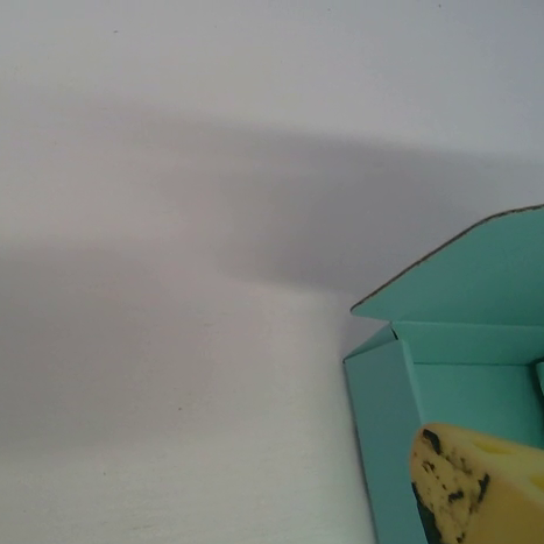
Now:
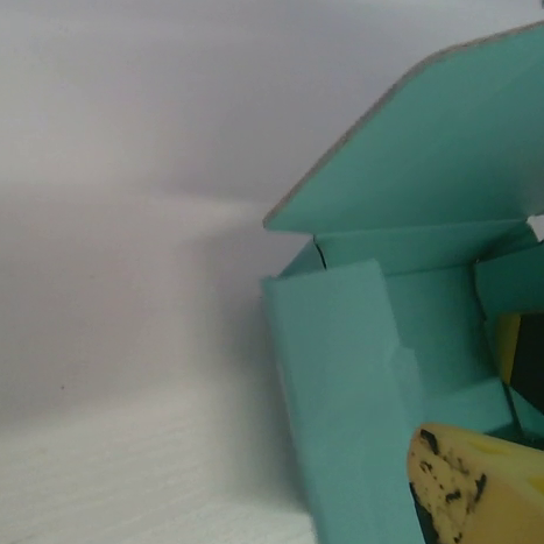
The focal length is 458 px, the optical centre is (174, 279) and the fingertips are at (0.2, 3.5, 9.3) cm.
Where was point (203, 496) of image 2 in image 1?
[290, 521]
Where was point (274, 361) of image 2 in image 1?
[351, 416]
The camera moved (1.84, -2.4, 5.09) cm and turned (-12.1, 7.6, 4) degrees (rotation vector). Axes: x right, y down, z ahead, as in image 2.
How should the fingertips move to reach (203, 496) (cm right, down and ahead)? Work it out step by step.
Same point in image 1: (290, 521)
Lens distortion: small
Corrected for the turn = (290, 521) rotated by (12.1, -7.6, -4) degrees = (232, 398)
Disparity in y = 398 - 496 = -98 px
Pixels from centre = 398 - 279 = 119 px
Depth = (focal length * move down - pixels from centre * move ahead) / disparity = (458 * (-2.4) - 119 * 5.09) / (-98) = (-1099.2 - 605.71) / (-98) = -1704.91 / (-98) = 17.4 cm
Right of the camera = (x - centre x) * depth / focal length = (203 - 174) * 17.4 / 458 = 1.1 cm
Down from the camera = (y - centre y) * depth / focal length = (496 - 279) * 17.4 / 458 = 8.2 cm
Offset = (right, down, depth) - fingertips = (1.1, 8.2, 17.4) - (0.2, 3.5, 9.3) = (0.9, 4.7, 8.1) cm
Between the fingers? no
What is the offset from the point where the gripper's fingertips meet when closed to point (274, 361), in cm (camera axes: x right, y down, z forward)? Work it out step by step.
Same point in image 1: (351, 416)
Lens distortion: small
Corrected for the turn = (351, 416) rotated by (12.1, -7.6, -4) degrees = (284, 303)
Disparity in y = 303 - 361 = -58 px
Pixels from centre = 303 - 279 = 24 px
Depth = (focal length * move down - pixels from centre * move ahead) / disparity = (458 * (-2.4) - 24 * 5.09) / (-58) = (-1099.2 - 122.16) / (-58) = -1221.36 / (-58) = 21.1 cm
Right of the camera = (x - centre x) * depth / focal length = (274 - 174) * 21.1 / 458 = 4.6 cm
Down from the camera = (y - centre y) * depth / focal length = (361 - 279) * 21.1 / 458 = 3.8 cm
Offset = (right, down, depth) - fingertips = (4.6, 3.8, 21.1) - (0.2, 3.5, 9.3) = (4.4, 0.3, 11.8) cm
Between the fingers? no
